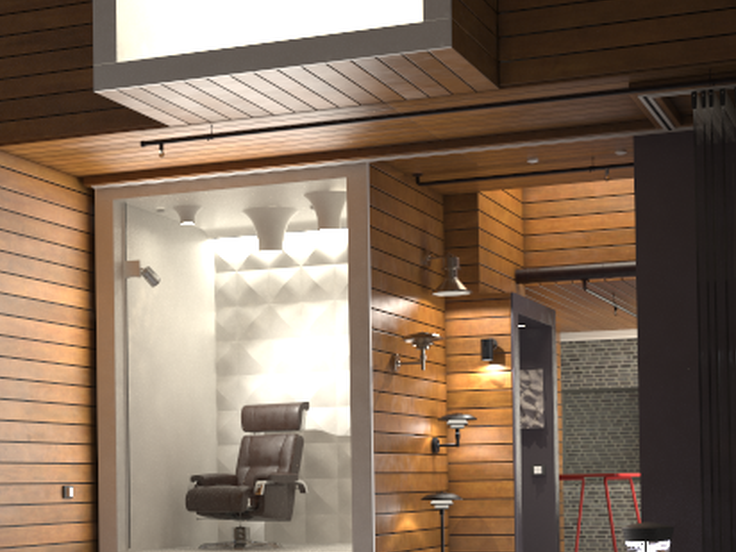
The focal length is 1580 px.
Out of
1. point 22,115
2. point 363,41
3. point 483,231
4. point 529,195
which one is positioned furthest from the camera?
point 529,195

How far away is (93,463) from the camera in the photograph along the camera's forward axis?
428 inches

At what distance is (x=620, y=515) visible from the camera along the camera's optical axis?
1911cm

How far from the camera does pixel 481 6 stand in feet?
28.2

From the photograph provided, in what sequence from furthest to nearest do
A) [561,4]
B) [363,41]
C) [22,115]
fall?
[22,115] > [561,4] > [363,41]

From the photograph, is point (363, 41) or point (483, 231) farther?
point (483, 231)

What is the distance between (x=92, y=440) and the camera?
427 inches

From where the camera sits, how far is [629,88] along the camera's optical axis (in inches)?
342

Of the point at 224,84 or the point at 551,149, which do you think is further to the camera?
the point at 551,149

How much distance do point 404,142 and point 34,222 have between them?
8.08ft

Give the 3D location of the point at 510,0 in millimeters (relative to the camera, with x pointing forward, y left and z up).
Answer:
(8892, -763, 1482)

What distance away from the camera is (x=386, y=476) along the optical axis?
10439mm

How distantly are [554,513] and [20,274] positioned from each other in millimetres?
4977

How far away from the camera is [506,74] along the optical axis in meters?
8.86

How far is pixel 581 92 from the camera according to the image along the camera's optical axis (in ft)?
29.5

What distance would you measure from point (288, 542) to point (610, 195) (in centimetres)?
383

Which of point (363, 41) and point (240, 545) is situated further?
point (240, 545)

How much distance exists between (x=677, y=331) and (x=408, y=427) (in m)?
2.09

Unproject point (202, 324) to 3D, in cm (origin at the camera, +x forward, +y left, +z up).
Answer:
(1226, 128, -37)

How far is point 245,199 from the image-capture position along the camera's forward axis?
439 inches

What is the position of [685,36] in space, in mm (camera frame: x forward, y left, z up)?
(8554, -1642, 1230)

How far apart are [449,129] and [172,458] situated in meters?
3.45

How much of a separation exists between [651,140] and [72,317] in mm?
3965
